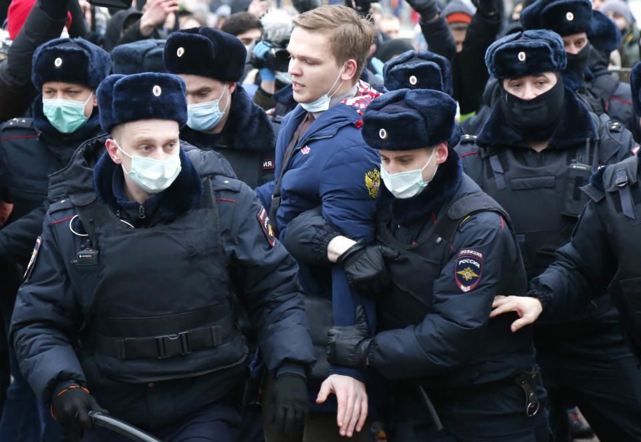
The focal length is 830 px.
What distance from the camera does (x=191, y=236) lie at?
3.45 meters

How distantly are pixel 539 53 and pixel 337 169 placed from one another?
4.38 feet

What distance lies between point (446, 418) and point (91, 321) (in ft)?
5.20

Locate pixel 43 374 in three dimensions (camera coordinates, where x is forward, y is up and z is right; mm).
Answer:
(3324, -612, -1109)

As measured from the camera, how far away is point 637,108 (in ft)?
12.0

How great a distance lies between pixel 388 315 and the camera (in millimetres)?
3746

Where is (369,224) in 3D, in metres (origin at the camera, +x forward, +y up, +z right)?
(3.88, -0.02, 0.23)

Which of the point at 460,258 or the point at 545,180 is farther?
the point at 545,180

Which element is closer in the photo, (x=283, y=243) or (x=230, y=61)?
(x=283, y=243)

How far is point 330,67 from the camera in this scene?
428 cm

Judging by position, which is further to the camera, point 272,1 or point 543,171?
point 272,1

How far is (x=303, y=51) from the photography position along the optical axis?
427 centimetres

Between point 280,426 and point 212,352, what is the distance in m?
0.43

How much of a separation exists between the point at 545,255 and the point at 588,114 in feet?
2.65

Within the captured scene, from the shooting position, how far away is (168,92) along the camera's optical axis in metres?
3.47

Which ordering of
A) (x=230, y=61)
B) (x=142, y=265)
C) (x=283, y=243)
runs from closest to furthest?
(x=142, y=265)
(x=283, y=243)
(x=230, y=61)

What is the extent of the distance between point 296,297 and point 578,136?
5.98 ft

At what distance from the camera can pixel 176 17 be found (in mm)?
10156

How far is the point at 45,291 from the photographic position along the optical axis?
3.47m

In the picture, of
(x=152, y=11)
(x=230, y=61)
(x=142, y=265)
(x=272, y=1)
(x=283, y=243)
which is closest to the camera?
(x=142, y=265)

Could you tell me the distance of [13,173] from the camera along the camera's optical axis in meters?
5.16

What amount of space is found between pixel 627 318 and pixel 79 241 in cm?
240

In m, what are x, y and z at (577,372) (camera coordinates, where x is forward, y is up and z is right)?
(4.41, -0.80, 1.36)
